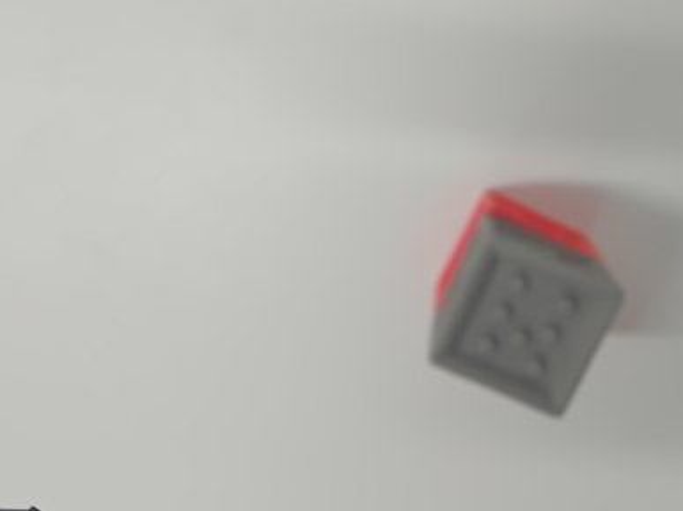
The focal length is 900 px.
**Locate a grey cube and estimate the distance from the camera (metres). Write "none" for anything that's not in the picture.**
525,316, 0.326 meters

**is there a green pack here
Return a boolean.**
False

